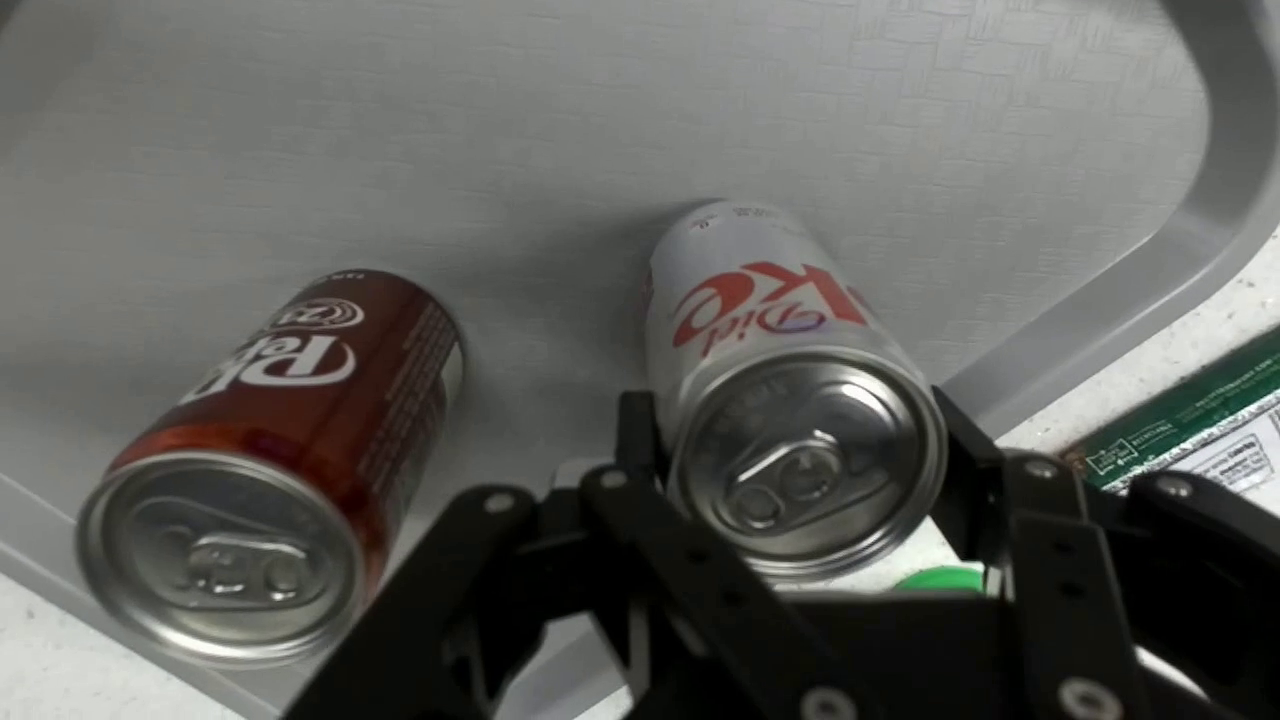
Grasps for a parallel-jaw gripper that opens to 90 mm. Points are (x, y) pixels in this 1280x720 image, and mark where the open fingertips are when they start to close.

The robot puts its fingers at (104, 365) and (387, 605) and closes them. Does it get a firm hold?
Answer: Yes

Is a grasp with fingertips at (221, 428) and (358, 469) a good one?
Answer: No

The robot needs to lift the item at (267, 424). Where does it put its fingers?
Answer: [[119, 387], [426, 555]]

